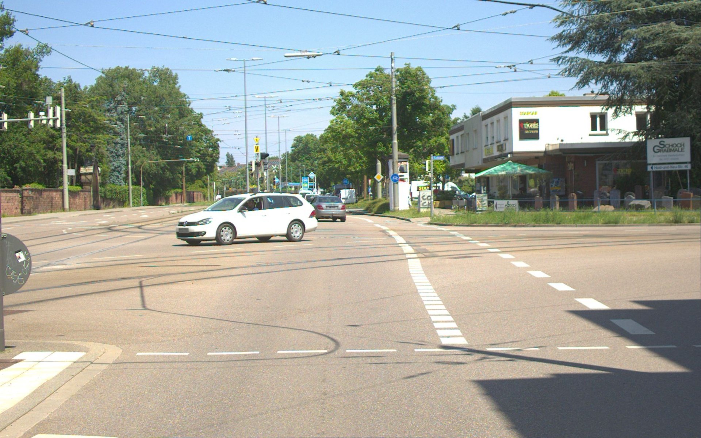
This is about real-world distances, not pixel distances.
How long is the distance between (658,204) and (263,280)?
40406 mm

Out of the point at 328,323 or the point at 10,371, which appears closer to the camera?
the point at 10,371

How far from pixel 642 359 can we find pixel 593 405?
2393mm

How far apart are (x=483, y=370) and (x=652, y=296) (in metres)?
7.49

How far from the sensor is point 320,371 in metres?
10.8

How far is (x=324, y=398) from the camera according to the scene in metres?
9.40

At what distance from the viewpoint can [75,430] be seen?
8137mm

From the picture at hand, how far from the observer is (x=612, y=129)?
76.7 meters

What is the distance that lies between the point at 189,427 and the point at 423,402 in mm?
1816

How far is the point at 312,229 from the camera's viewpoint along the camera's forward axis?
37.6 meters

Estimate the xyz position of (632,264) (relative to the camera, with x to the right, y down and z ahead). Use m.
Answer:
(5.56, 0.97, 24.47)

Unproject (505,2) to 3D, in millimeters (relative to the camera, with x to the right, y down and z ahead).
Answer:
(3436, -4588, 27283)

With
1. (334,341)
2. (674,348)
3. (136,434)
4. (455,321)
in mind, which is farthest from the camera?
(455,321)

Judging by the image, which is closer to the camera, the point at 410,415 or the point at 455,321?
the point at 410,415

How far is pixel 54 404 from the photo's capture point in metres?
9.24

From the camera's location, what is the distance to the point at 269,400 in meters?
9.35

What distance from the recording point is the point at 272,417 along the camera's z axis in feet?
28.3

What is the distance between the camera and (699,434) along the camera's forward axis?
8015 mm

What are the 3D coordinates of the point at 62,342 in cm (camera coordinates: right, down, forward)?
(-294, 131, 1291)

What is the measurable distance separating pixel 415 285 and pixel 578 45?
49728 millimetres

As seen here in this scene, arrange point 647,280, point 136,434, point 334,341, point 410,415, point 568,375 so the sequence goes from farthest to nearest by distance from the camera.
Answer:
point 647,280 > point 334,341 > point 568,375 > point 410,415 > point 136,434

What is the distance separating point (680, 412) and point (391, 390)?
2.24m

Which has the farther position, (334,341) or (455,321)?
(455,321)
